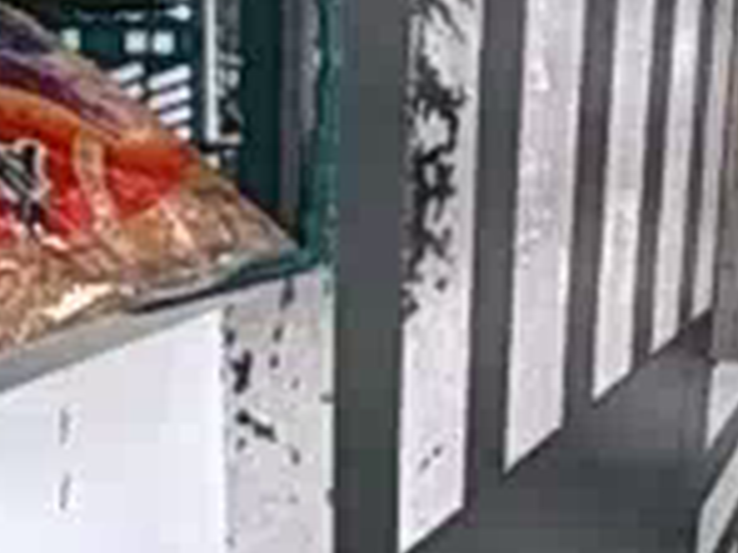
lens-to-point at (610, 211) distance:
4.13 metres
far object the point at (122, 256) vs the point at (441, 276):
the point at (441, 276)
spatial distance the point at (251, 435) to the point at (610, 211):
2.38 metres
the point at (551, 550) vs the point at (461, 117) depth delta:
1.03 metres
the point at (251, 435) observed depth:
2.12 metres
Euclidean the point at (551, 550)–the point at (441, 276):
1.53 metres
